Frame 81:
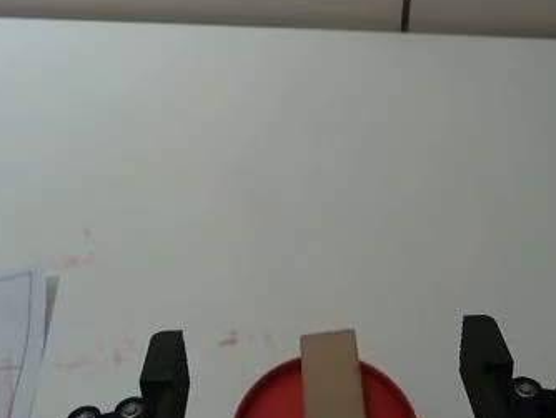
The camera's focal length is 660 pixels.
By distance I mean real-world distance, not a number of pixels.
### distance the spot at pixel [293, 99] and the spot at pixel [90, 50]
12 cm

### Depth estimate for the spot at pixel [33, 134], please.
33 cm

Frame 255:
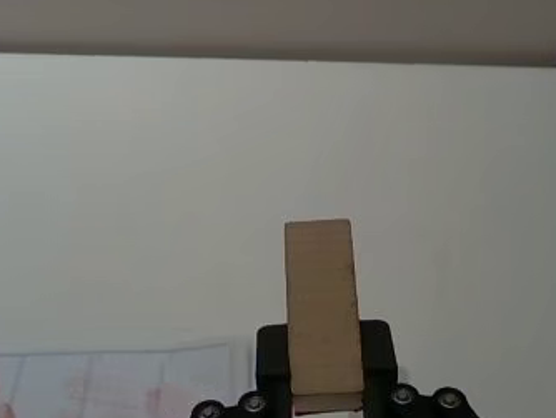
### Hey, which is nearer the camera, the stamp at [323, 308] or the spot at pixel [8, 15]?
the stamp at [323, 308]

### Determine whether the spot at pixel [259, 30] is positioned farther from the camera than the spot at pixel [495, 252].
yes

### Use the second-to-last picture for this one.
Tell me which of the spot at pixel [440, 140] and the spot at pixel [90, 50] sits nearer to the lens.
the spot at pixel [440, 140]

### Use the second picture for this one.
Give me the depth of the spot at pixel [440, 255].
30 cm

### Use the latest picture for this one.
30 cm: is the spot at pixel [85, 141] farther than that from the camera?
yes

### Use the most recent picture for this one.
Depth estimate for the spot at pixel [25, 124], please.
38 cm

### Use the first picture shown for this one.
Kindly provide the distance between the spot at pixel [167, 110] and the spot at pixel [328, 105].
8 cm

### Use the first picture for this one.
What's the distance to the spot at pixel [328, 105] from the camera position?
34 cm

